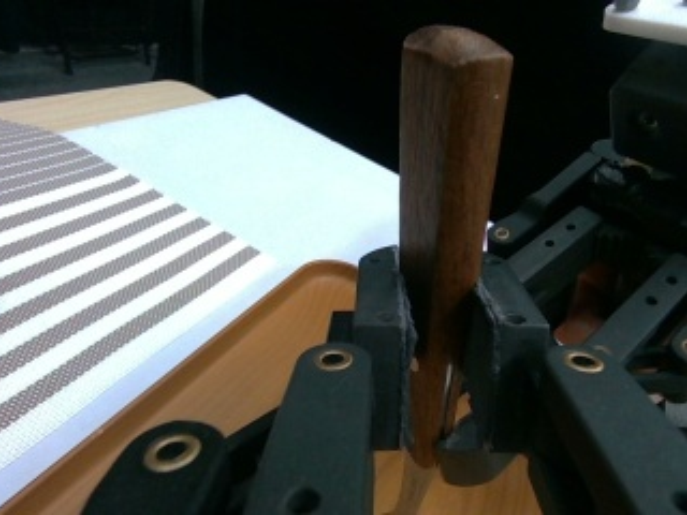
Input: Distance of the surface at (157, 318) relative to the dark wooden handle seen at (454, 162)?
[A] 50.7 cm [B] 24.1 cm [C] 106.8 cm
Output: B
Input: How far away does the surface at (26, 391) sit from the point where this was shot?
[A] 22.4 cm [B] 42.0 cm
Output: A
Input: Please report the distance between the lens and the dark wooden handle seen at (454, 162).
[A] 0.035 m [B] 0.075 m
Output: B
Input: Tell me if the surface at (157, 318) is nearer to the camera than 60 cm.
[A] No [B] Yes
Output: B
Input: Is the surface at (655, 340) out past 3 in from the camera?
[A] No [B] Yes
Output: B
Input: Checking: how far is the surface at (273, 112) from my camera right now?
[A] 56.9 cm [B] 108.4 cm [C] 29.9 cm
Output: A
